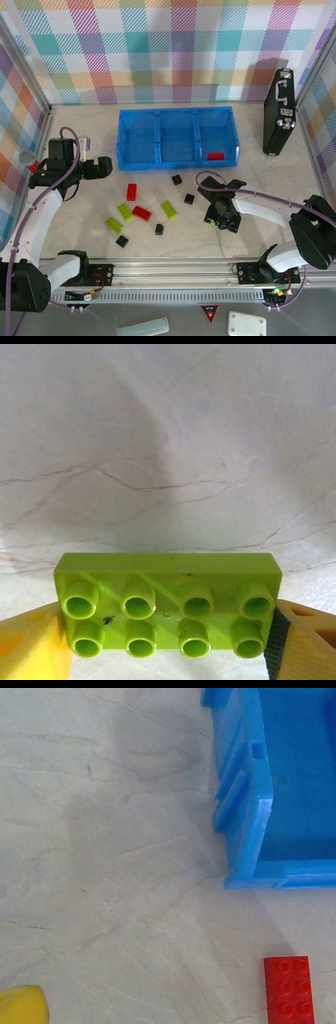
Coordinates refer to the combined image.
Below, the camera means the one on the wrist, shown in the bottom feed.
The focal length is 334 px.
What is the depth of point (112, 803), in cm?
28.9
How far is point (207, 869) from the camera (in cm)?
29.2
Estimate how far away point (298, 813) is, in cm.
32.5
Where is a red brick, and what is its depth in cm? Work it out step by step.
Position in the image: (289, 998)
Endpoints: (266, 1000), (312, 997)
Apparent size = √((312 - 266)² + (1000 - 997)²) = 46 px
True size ≈ 3.6 cm
Depth = focal length × true size / apparent size = 334 × 3.6 / 46 = 26.1 cm
